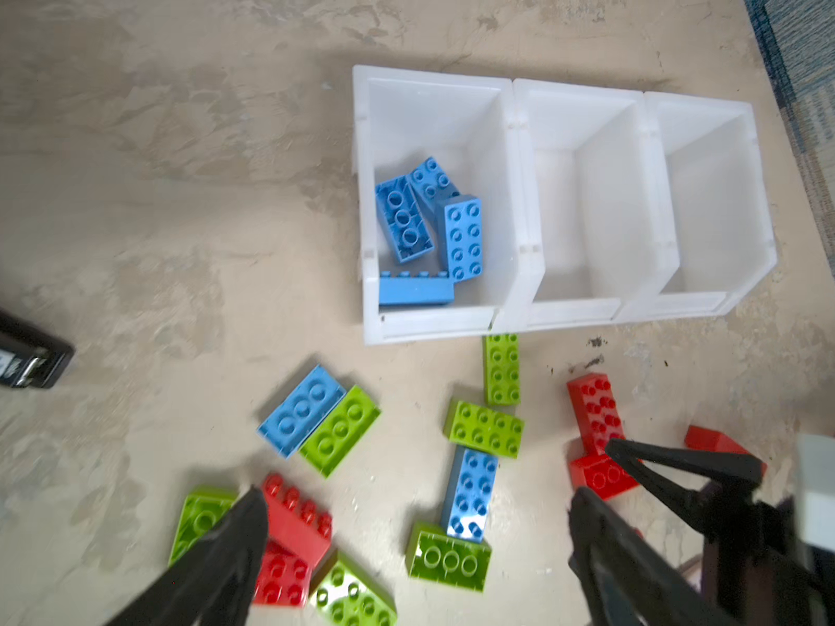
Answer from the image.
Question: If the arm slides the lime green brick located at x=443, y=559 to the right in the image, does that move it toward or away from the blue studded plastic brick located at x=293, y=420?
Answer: away from

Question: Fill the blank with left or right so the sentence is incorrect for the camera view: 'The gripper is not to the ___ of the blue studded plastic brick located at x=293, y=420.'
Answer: right

